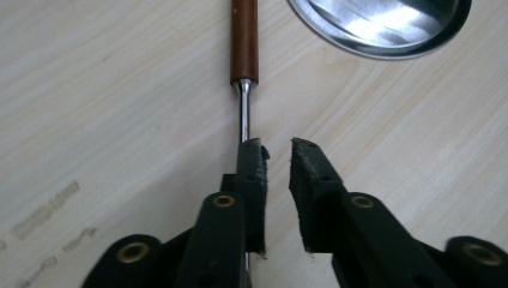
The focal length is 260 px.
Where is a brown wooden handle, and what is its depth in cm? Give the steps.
Location: (242, 52)
Edge pixels: (231, 42), (256, 42)
Apparent span = 256 - 231 = 25 px
True span ~ 1.6 cm
Distance = focal length * true span / apparent span = 260 * 1.6 / 25 = 16.6 cm
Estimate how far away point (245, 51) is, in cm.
15.6
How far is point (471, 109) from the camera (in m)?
0.175
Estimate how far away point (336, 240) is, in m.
0.076
